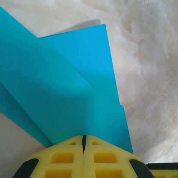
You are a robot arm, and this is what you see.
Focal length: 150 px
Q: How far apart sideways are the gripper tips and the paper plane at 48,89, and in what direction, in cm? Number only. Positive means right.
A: -1.9
